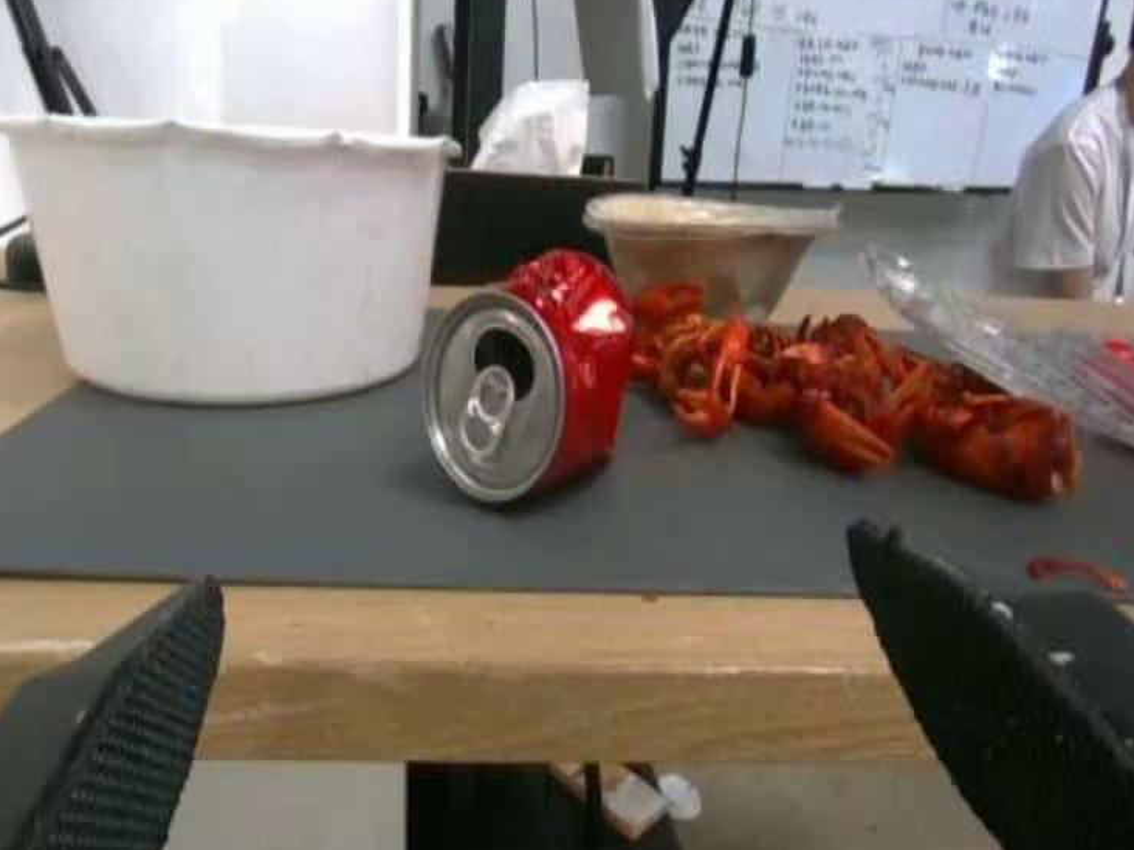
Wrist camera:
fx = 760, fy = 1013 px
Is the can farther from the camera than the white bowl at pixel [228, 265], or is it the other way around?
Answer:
white bowl
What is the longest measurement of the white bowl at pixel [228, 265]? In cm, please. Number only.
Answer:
18.3
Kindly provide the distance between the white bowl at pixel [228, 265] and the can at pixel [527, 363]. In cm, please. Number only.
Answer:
14.3
